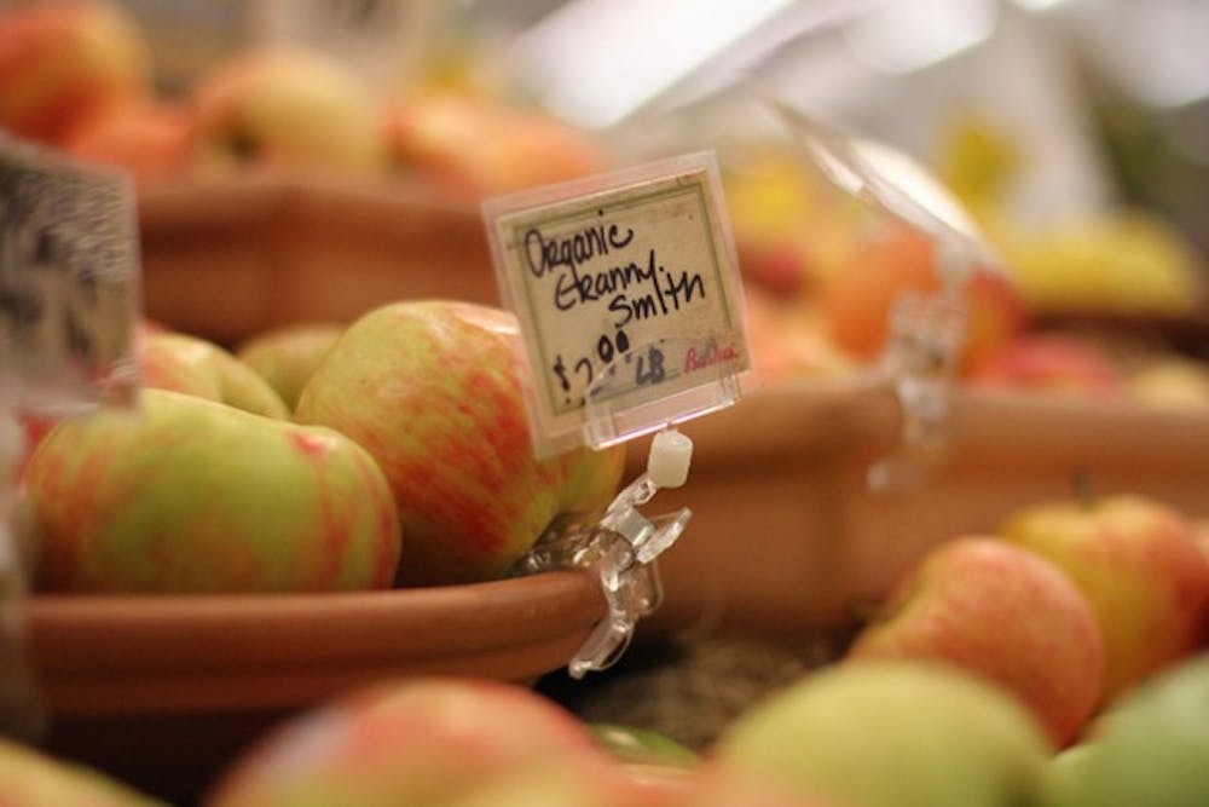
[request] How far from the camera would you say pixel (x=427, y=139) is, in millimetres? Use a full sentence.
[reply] Pixel (x=427, y=139) appears at a camera distance of 846 mm.
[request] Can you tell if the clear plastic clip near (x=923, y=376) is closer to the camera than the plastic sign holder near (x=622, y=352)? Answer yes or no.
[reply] No.
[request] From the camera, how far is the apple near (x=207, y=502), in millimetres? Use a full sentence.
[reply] The z-distance from the camera to the apple near (x=207, y=502) is 419 mm.
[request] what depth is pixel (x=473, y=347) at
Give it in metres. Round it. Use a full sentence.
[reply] Along the camera's viewing axis, pixel (x=473, y=347) is 0.48 m out.
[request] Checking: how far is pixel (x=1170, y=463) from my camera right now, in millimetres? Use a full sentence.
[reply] In this image, the depth of pixel (x=1170, y=463) is roughly 746 mm.
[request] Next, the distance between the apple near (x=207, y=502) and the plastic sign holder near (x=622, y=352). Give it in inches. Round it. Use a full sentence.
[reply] The distance separating the apple near (x=207, y=502) and the plastic sign holder near (x=622, y=352) is roughly 4 in.
